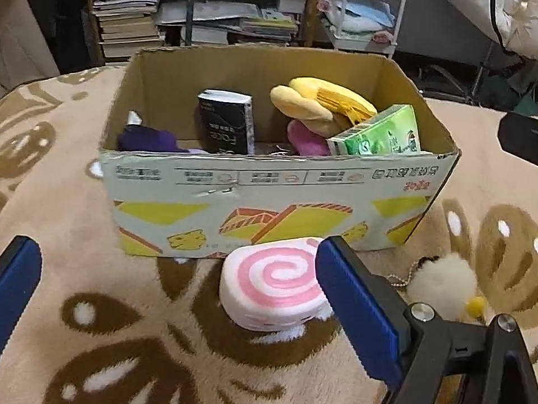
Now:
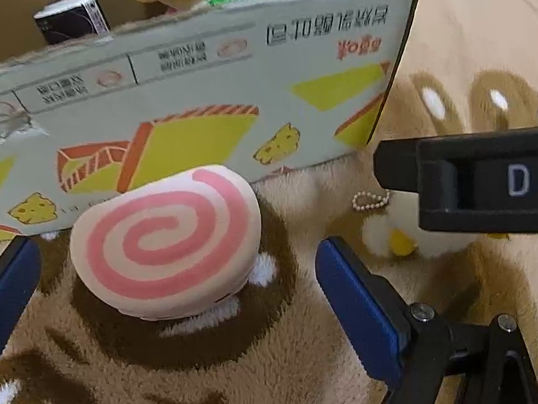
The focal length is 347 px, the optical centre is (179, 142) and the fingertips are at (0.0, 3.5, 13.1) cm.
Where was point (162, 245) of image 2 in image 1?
[285, 277]
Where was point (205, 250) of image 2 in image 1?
[307, 286]
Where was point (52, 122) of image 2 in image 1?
[245, 192]
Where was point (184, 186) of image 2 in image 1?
[301, 246]
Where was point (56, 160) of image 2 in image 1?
[231, 213]
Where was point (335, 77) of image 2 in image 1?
[398, 199]
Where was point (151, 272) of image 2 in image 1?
[277, 292]
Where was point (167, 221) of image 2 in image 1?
[290, 264]
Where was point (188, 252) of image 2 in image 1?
[299, 285]
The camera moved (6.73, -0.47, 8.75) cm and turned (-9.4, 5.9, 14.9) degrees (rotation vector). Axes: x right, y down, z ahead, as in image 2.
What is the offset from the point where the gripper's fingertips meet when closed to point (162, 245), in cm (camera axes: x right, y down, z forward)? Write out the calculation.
Match in image 1: (285, 277)
Lens distortion: too large to triangulate
Depth ≈ 12.7 cm
Right of the camera = (x - centre x) × depth / focal length = (162 - 179) × 12.7 / 347 = -0.6 cm
Down from the camera = (y - centre y) × depth / focal length = (245 - 142) × 12.7 / 347 = 3.8 cm
Offset = (right, down, depth) - fingertips = (-0.6, 3.8, 12.7) - (0.0, 3.5, 13.1) = (-0.6, 0.3, -0.4) cm
Would the fingertips close on that exact spot? yes
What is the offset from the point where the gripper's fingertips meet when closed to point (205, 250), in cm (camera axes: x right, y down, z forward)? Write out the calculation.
Match in image 1: (307, 286)
Lens distortion: too large to triangulate
Depth ≈ 12.4 cm
Right of the camera ≈ 1.0 cm
Down from the camera ≈ 4.0 cm
Offset = (right, down, depth) - fingertips = (1.0, 4.0, 12.4) - (0.0, 3.5, 13.1) = (1.0, 0.5, -0.7) cm
Would the fingertips close on that exact spot? yes
